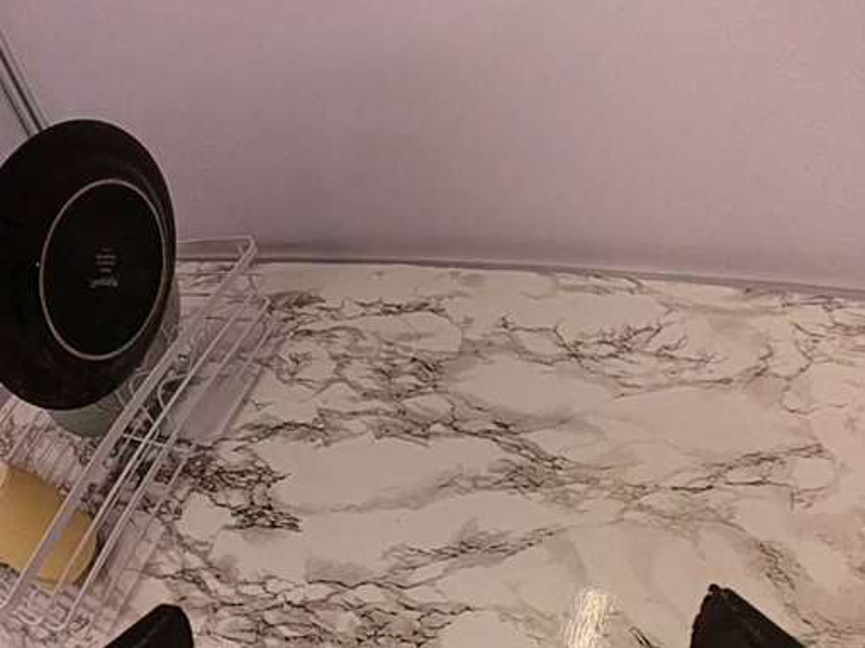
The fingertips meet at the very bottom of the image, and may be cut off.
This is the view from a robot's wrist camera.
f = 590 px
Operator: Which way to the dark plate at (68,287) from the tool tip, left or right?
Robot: Left.
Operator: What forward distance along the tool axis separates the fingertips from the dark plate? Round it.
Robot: About 11 in.
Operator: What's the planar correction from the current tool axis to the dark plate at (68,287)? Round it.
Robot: 10 in left; 1 in down.
